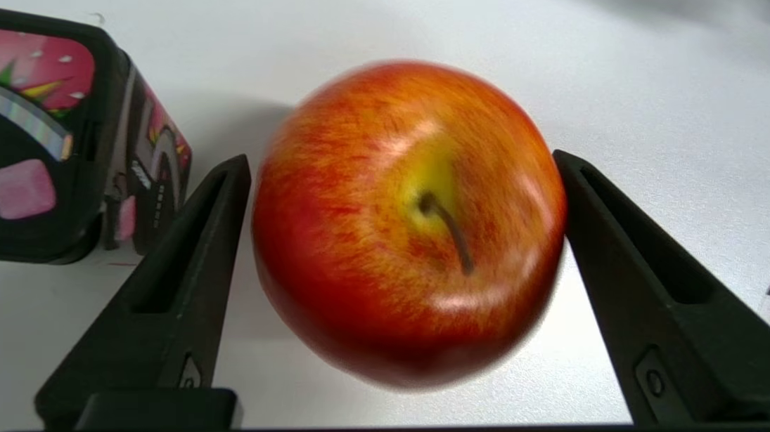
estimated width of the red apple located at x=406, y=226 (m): 0.06
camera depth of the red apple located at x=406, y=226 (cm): 9
